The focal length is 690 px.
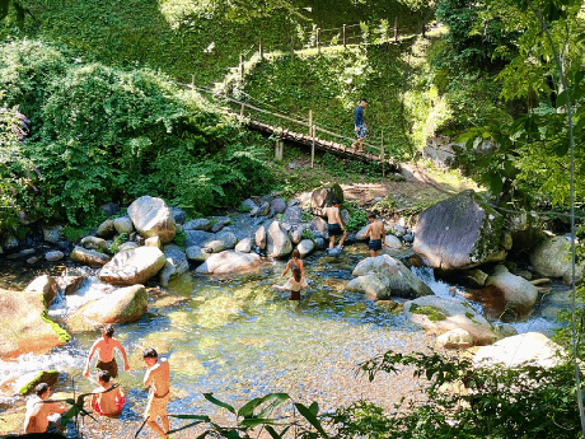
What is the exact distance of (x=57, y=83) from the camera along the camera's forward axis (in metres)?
15.4

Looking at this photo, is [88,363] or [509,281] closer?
[88,363]

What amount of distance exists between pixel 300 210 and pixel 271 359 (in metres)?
5.65

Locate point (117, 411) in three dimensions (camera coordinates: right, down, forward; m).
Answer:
(-2.01, 2.21, 8.49)

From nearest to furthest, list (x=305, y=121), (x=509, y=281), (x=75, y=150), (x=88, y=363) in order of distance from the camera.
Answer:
(x=88, y=363) < (x=509, y=281) < (x=75, y=150) < (x=305, y=121)

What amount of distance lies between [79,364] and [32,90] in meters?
8.12

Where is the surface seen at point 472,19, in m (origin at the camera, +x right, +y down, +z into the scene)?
(4.64, -5.15, 17.18)

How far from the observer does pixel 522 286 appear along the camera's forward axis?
12.3 meters

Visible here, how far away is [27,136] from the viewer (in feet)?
50.4

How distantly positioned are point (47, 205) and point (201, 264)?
325 cm

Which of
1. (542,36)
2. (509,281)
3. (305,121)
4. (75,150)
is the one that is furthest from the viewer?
(305,121)

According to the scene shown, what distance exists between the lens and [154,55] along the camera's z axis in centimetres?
2014

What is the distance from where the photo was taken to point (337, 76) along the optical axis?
2077 cm

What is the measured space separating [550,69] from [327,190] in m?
11.2

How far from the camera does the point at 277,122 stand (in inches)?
738

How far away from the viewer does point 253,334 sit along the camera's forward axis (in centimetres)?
1079

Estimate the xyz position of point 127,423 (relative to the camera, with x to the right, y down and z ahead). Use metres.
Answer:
(-1.88, 2.33, 8.42)

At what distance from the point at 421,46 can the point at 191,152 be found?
8.82 meters

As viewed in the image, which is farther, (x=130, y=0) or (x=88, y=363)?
(x=130, y=0)

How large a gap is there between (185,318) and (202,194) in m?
4.20

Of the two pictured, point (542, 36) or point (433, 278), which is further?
point (433, 278)

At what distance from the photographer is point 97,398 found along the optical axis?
27.9 feet

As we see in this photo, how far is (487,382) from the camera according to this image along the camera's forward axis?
578 centimetres
